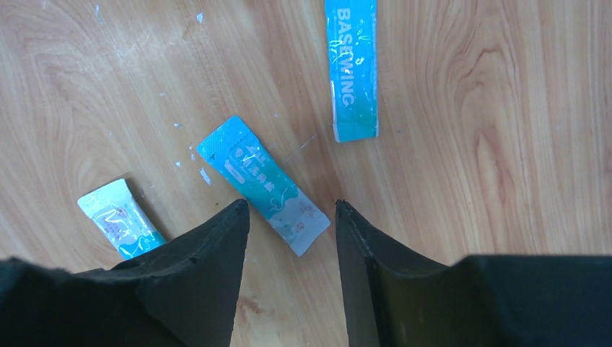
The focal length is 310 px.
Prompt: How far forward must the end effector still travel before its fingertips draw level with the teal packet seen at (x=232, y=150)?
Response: 1.8cm along the approach axis.

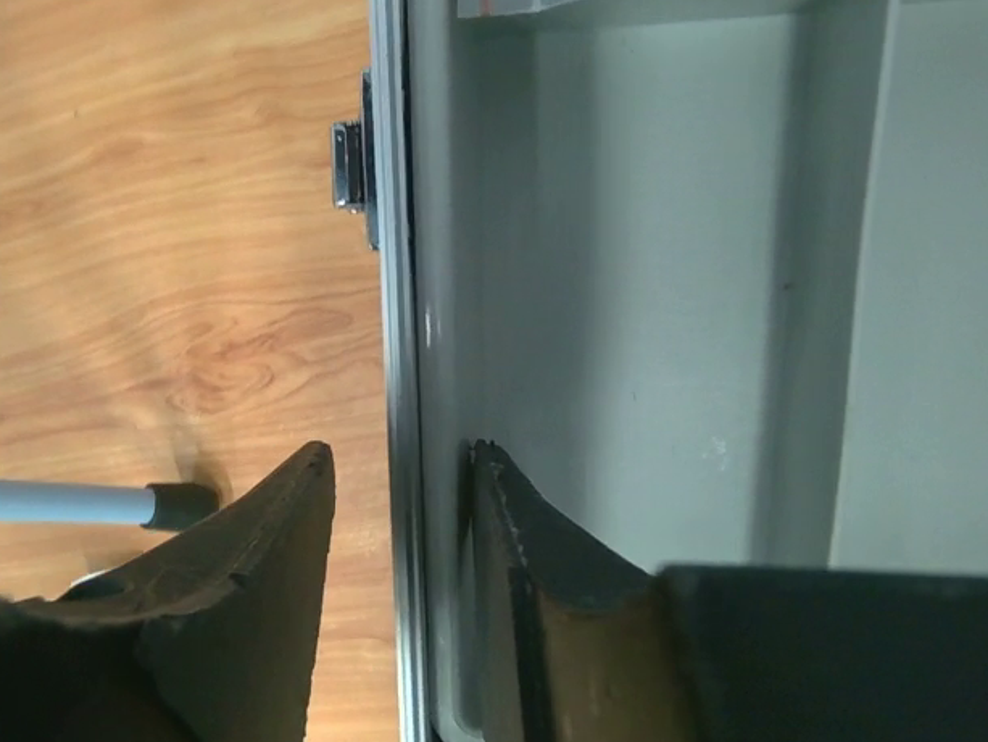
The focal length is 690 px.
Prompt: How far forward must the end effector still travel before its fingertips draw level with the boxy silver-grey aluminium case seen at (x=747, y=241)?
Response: 6.1cm along the approach axis.

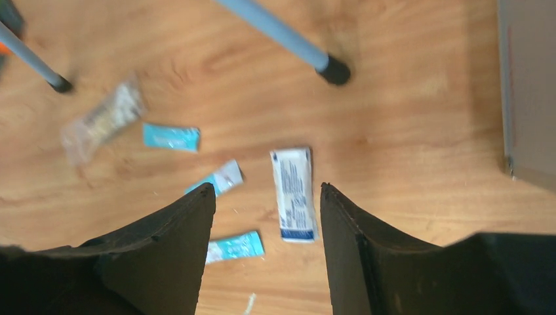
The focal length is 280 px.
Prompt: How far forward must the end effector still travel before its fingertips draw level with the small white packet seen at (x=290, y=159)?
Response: 7.3cm along the approach axis.

